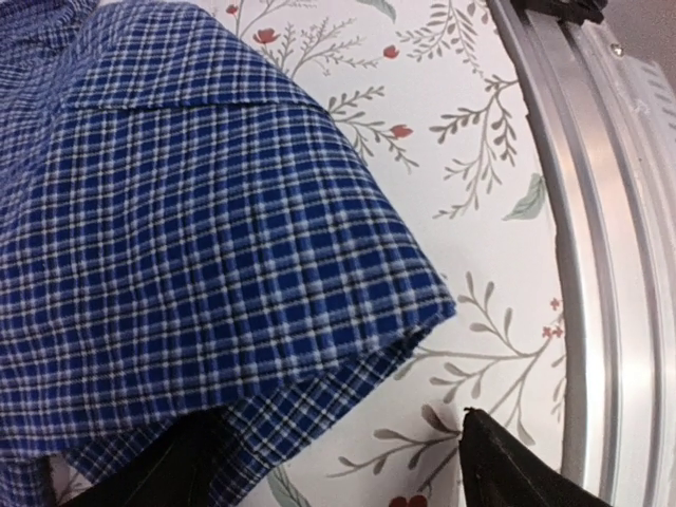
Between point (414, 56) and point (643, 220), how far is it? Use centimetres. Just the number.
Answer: 12.8
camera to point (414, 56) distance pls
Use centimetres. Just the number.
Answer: 14.0
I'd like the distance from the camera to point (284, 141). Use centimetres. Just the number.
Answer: 9.5
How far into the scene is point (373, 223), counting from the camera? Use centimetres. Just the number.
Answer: 8.7
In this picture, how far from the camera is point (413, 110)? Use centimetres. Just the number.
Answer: 13.1
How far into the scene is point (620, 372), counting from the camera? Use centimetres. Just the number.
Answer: 10.2
